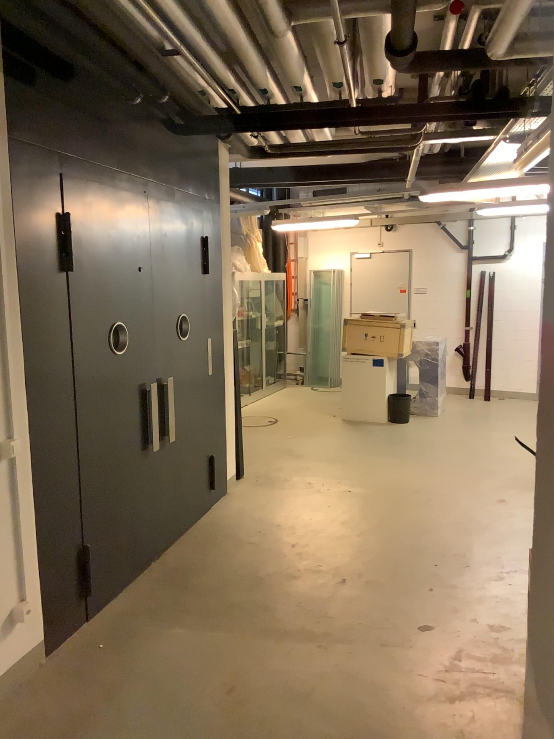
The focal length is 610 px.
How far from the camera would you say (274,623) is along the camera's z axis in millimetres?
3350

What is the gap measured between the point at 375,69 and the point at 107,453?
107 inches

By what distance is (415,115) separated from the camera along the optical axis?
3.38 meters

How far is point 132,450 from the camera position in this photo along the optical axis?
389 cm

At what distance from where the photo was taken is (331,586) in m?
3.76

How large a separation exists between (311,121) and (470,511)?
3.16m

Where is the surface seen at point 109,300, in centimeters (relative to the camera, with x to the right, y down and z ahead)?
(-97, -36, 357)

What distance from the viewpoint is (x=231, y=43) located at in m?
3.09

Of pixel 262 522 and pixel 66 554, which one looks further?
pixel 262 522

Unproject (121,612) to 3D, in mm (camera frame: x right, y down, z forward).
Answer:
(-875, 1418, 3479)

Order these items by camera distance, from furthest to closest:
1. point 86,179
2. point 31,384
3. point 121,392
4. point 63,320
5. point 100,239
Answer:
point 121,392 → point 100,239 → point 63,320 → point 31,384 → point 86,179

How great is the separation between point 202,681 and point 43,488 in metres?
1.20

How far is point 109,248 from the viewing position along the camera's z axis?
11.5 feet

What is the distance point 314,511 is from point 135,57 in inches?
142

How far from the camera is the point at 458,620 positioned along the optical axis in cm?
334

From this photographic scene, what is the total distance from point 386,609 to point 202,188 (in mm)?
2536

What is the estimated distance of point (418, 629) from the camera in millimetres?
3268

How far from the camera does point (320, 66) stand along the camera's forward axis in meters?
3.41

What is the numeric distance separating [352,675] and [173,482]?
78.8 inches

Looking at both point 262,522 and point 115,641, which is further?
point 262,522

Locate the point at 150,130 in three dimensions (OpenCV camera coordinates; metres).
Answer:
(-0.47, -0.87, 2.30)

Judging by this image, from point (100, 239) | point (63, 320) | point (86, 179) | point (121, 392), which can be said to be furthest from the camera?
point (121, 392)

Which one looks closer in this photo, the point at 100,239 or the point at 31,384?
the point at 31,384
